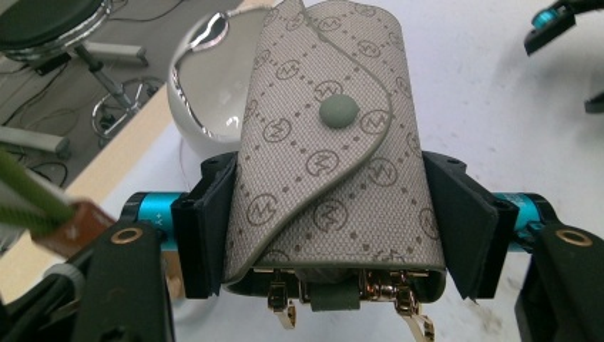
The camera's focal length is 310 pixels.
(1) What's nearer the camera in this picture, point (512, 81) or point (258, 224)?
Solution: Point (258, 224)
(2) Next, the distance between point (549, 163) and point (305, 191).
Solution: 25.8 centimetres
(3) How far back from point (422, 228) is point (549, 163) along the optical axis?
Solution: 16.3 centimetres
(4) what is distance between point (187, 223) and point (449, 225)
Solution: 6.8 centimetres
